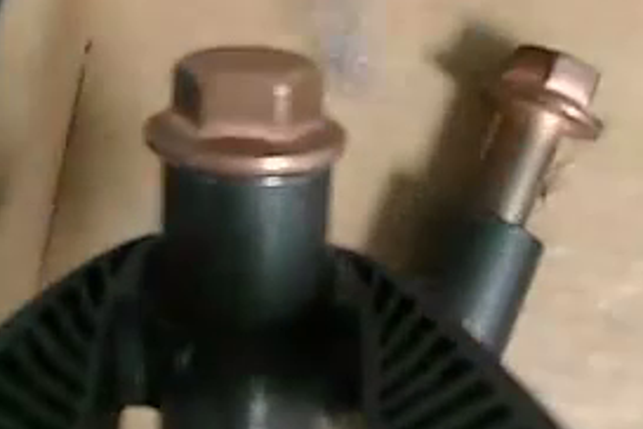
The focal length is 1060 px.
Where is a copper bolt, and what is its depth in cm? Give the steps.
Position in the image: (545, 90)
Edges: (533, 206), (555, 50)
Apparent size = sqrt((555 - 533)^2 + (206 - 50)^2) = 158 px
True size ≈ 2.6 cm
Distance from the camera = focal length * true size / apparent size = 1060 * 2.6 / 158 = 17.4 cm
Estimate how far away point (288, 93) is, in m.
0.109
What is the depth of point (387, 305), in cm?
11.3
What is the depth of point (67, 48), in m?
0.160
